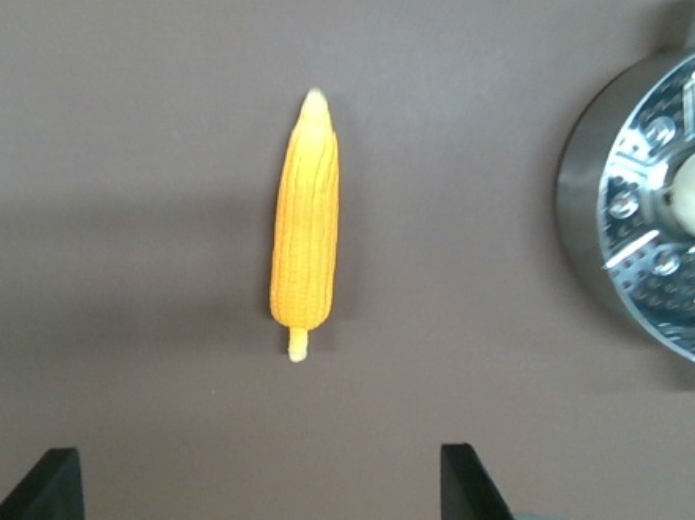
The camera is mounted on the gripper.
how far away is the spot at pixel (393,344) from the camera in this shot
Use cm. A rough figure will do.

The spot at pixel (393,344) sits 51 cm from the camera.

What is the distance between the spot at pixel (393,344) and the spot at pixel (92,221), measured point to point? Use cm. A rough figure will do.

The actual distance between the spot at pixel (393,344) and the spot at pixel (92,221) is close to 27 cm.

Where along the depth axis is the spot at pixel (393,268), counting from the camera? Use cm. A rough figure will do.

In this image, the depth of the spot at pixel (393,268) is roughly 50 cm.

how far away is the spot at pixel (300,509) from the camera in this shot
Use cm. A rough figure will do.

Along the camera's viewing axis, the spot at pixel (300,509) is 54 cm out.

